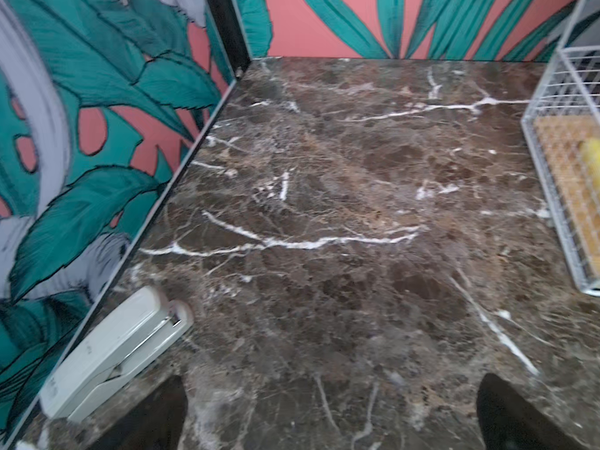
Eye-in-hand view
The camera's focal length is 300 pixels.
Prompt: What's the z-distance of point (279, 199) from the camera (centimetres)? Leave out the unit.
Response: 33.3

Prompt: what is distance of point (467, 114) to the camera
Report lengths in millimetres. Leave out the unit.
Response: 347

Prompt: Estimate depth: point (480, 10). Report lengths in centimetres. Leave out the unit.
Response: 38.6

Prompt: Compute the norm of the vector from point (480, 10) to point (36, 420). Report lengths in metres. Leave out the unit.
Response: 0.633

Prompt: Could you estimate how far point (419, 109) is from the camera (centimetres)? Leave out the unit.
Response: 36.8

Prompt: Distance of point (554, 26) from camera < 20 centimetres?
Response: No.

